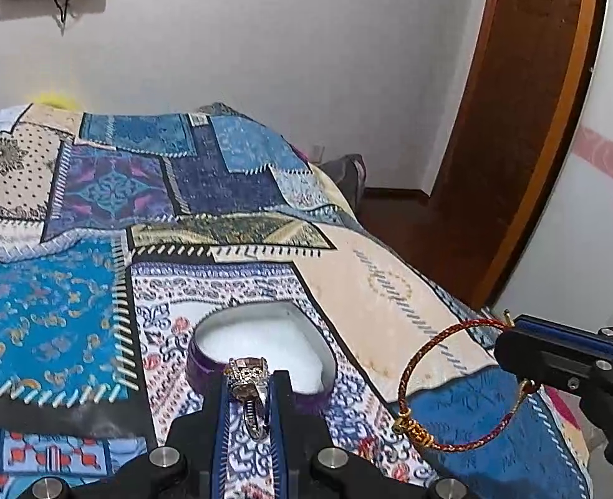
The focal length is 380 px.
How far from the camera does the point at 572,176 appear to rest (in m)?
1.01

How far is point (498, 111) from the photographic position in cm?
181.1

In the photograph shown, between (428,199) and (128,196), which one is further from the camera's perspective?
(428,199)

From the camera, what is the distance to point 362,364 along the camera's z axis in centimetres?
31.2

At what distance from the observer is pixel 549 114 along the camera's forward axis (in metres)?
1.53

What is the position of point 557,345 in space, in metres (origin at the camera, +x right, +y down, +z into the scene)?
(0.098, 0.033, 0.121)

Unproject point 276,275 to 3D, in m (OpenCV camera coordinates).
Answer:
(-0.030, 0.027, 0.390)

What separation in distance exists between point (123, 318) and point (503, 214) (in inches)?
77.69

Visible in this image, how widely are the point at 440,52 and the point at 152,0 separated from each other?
5.017 ft

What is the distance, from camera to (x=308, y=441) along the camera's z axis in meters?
0.09

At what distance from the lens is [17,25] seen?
0.92 metres

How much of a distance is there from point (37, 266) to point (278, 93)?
1487 millimetres

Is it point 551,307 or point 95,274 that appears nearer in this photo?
point 95,274

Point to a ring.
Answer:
(248, 378)

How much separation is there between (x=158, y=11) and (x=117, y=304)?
4.489 feet

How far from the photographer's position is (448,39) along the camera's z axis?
1856 mm

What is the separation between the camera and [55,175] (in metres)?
0.54
